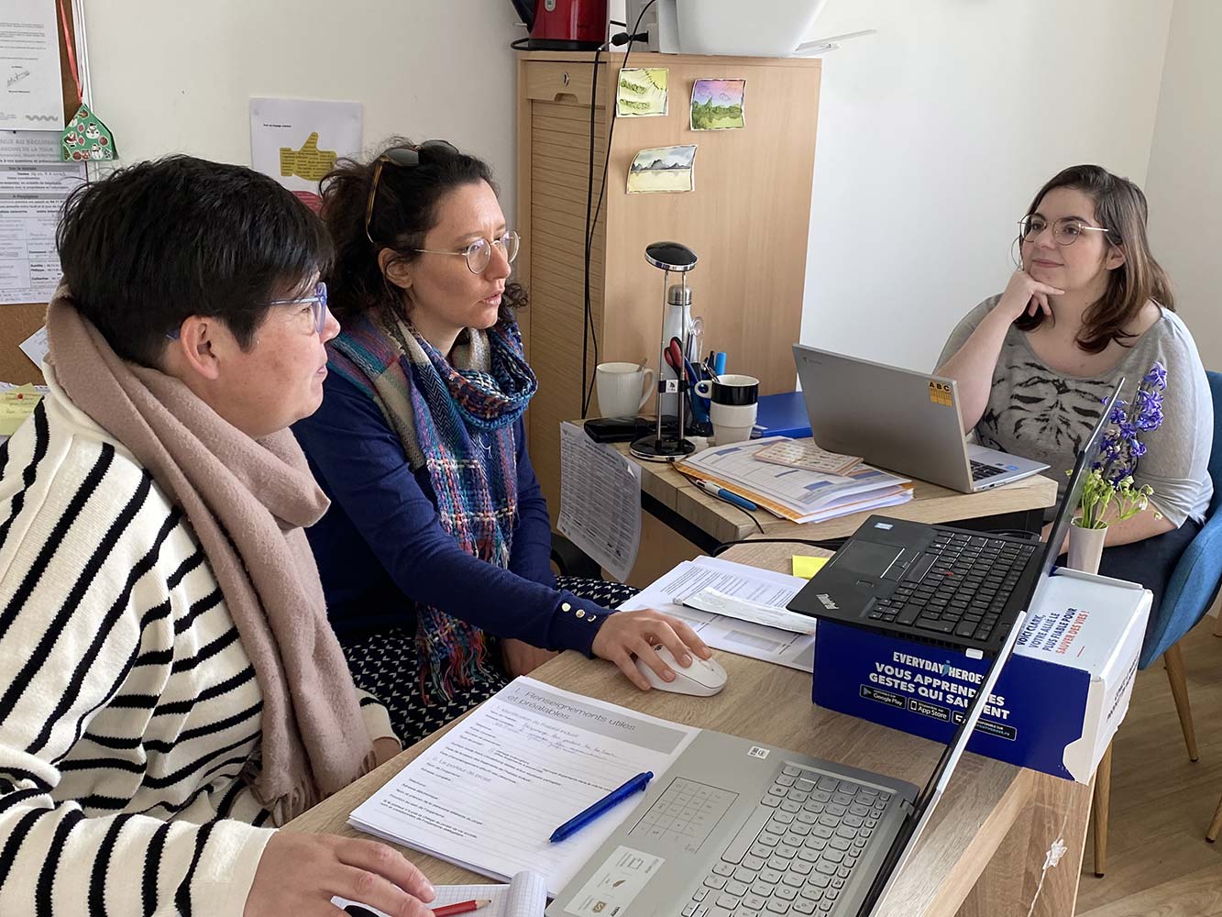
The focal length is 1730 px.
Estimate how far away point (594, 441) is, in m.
2.671
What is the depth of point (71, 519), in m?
1.430
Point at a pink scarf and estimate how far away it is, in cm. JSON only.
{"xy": [241, 554], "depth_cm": 159.0}
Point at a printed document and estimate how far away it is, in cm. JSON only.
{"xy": [522, 783], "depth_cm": 154.9}
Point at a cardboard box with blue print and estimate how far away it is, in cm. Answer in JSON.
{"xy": [1029, 690], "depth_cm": 157.3}
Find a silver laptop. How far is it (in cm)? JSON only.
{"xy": [898, 422], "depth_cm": 240.6}
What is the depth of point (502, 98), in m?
2.969
